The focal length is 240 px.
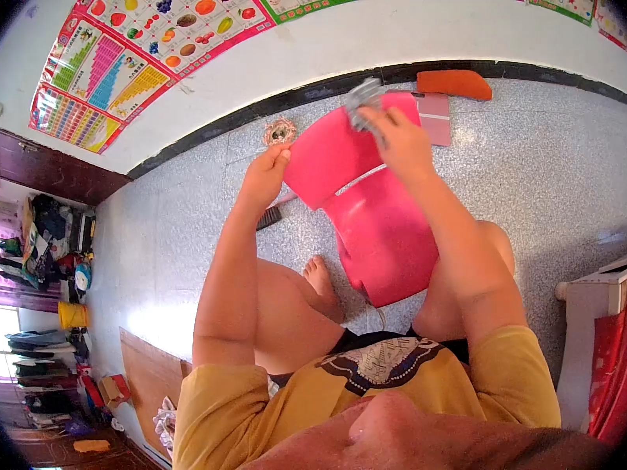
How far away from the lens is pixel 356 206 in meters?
0.58

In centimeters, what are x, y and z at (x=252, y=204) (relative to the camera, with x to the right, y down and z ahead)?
(-9.1, -4.6, 35.1)

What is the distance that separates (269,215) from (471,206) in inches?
29.27

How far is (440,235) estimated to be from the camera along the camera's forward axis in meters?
0.35

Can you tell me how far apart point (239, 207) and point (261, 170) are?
0.07 meters

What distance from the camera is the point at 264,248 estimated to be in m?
0.92

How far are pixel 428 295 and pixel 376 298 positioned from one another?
13.0 cm

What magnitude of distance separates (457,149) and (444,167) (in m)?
0.10

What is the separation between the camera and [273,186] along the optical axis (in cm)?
36.6

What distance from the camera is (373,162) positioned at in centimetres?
49.6

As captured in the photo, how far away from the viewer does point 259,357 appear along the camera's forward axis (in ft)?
1.29

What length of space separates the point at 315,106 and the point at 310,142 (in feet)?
2.20

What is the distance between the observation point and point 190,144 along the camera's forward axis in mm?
1125

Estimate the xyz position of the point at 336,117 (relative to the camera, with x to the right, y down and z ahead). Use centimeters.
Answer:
(4.0, -20.5, 38.3)

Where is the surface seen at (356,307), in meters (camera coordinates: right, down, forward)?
(0.145, 0.243, 0.776)

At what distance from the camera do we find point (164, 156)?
1164 mm

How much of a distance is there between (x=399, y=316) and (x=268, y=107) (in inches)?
38.70

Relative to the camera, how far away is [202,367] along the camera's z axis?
0.875 feet
